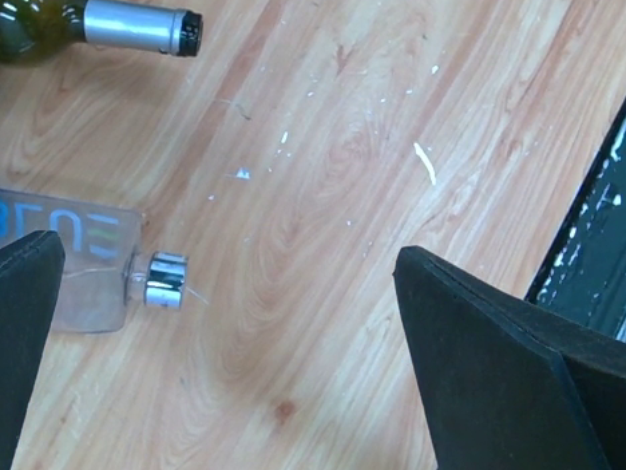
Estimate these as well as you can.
Q1. Which side of the bottle at (20, 12) is its far side from the gripper, right or left, as the camera sees it?
A1. left

Q2. In a mirror-image copy of this photo, is the bottle at (20, 12) to the left or right of the cap at (166, 280)?
A2. right

Q3. Sorting the cap at (166, 280) and the bottle at (20, 12) by pixel row counted from the top, smallest first, which ends up first in the list: the bottle at (20, 12) or the cap at (166, 280)?
A3. the bottle

